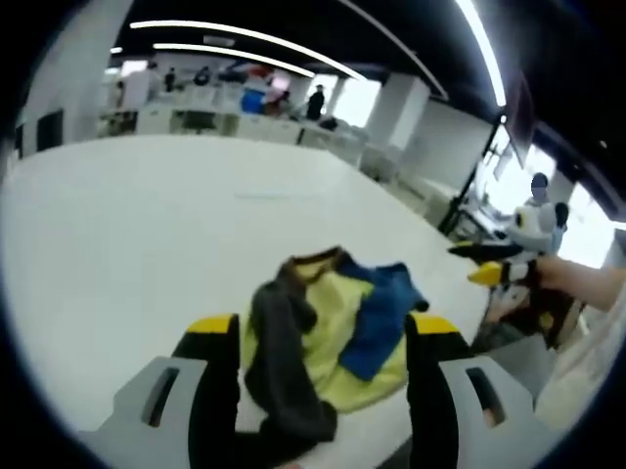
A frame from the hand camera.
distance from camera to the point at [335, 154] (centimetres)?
229.0 cm
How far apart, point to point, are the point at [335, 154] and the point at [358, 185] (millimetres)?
1550 mm
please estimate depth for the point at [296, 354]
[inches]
6.5 in
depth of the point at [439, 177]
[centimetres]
438.4 cm
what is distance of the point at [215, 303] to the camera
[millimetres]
239 mm
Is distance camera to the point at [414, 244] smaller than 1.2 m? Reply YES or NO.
YES
